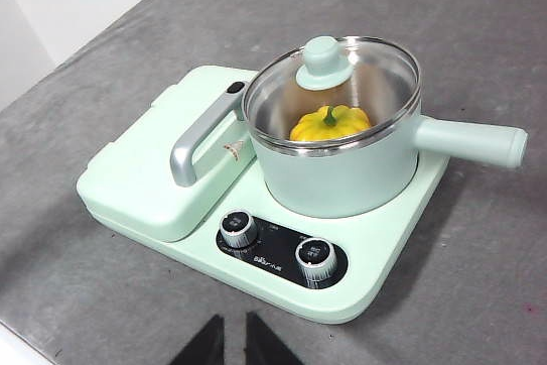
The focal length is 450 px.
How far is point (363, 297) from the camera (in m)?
0.371
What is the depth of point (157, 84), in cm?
80.6
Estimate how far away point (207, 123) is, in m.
0.468
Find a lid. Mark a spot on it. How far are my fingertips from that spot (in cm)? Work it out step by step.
Where the fingertips would meet: at (236, 329), depth ≈ 12.3 cm
Lid: at (371, 75), depth ≈ 43.0 cm
Ahead = object depth - fingertip depth = 43.0 - 12.3 = 30.7 cm
Right of the fingertips ≈ 13.0 cm
Down from the fingertips ≈ -16.7 cm
Distance = √(ahead² + right² + down²) = √(30.7² + 13.0² + (-16.7)²) = 37.3 cm
